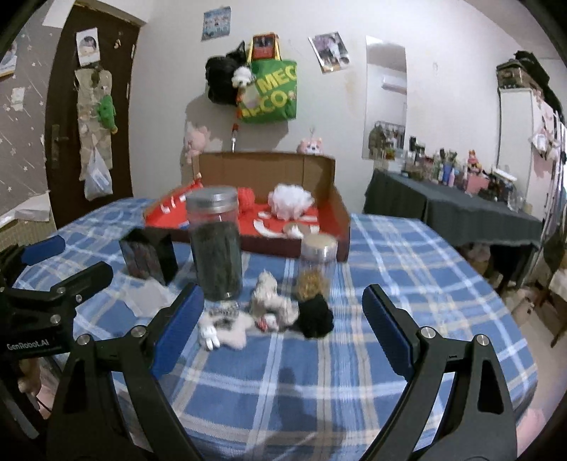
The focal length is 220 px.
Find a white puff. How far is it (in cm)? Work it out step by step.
Pixel: (291, 200)
Edges: (274, 215), (302, 187)
Apparent size = sqrt((302 - 274)^2 + (215 - 187)^2) = 40 px
Physical size: about 8.9 cm
Distance = focal length * physical size / apparent size = 220 * 8.9 / 40 = 49.0 cm
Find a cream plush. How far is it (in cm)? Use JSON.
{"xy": [271, 300], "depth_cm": 21.2}
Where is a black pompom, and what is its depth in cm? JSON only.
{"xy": [315, 316], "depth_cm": 19.9}
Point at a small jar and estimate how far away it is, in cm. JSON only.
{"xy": [315, 266], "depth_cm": 23.1}
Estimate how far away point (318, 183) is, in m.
0.549
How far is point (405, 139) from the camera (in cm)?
122.2
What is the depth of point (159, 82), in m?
1.182
